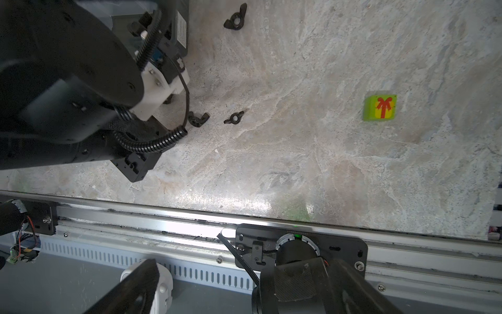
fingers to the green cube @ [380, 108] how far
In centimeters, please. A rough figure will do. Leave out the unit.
25
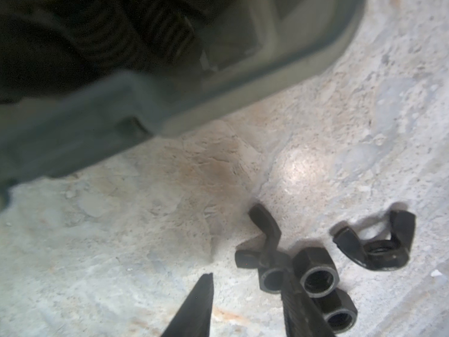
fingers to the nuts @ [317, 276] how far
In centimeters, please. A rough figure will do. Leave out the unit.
4
